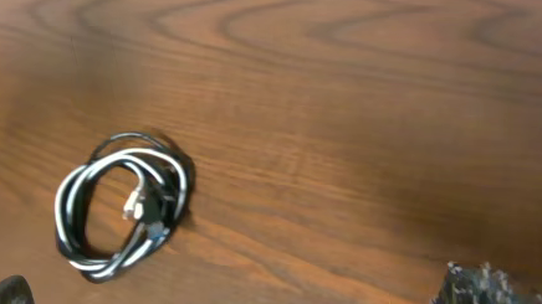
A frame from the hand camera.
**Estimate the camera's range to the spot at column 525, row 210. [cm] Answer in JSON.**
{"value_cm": 30.1}

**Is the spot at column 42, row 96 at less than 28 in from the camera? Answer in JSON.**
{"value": true}

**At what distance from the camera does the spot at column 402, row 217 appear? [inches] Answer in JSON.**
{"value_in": 12.2}

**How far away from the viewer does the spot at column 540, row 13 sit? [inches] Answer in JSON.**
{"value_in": 14.8}

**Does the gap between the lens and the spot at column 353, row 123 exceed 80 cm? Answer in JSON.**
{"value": false}

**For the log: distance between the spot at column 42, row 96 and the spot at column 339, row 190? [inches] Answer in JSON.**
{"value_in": 13.6}

